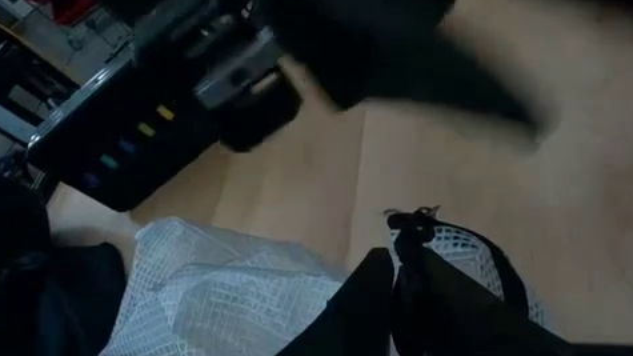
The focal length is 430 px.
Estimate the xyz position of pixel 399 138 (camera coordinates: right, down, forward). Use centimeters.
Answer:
(5.4, -2.6, 27.9)

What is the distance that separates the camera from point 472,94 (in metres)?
0.110

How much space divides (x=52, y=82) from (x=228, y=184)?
362.5cm

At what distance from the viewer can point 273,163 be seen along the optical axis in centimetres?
34.5

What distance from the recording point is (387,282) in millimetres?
82

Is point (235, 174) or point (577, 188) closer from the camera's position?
point (577, 188)

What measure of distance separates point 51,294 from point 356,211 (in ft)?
0.771

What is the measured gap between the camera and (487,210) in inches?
8.40

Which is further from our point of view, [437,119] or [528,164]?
[437,119]

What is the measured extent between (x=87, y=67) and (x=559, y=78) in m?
4.051

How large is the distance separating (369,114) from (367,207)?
8.0 centimetres

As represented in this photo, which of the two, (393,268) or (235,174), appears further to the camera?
(235,174)

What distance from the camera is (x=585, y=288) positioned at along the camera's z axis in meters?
0.166

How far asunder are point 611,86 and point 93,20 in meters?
3.982

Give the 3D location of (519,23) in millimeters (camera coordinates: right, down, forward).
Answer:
(132, -101, 274)

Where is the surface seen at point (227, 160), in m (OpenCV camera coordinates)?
(-0.077, -0.015, 0.387)

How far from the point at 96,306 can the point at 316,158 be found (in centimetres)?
19.6

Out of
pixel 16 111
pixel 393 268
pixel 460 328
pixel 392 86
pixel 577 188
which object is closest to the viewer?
pixel 460 328

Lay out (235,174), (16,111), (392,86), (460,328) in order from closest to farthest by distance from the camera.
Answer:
(460,328)
(392,86)
(235,174)
(16,111)

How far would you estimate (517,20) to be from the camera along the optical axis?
10.84 inches

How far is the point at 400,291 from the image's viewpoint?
0.092 m

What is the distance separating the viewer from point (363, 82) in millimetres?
145

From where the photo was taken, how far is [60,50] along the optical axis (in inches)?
140.09
